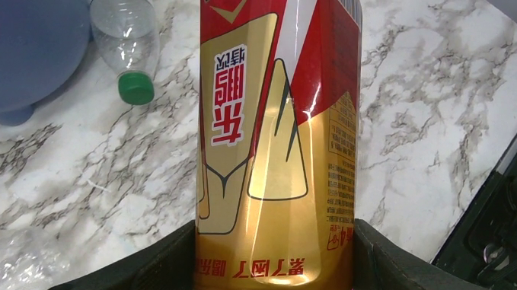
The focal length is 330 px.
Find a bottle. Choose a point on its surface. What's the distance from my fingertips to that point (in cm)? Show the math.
Where the fingertips would meet: at (274, 226), depth ≈ 14.9 cm
Bottle: at (122, 17), depth ≈ 32.5 cm
Ahead = object depth − fingertip depth = 32.5 − 14.9 = 17.6 cm
Right of the fingertips ≈ -16.0 cm
Down from the fingertips ≈ -18.6 cm
Total distance = √(ahead² + right² + down²) = √(17.6² + (-16.0)² + (-18.6)²) = 30.2 cm
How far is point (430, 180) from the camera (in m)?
0.382
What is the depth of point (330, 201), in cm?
11.6
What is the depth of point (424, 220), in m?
0.365
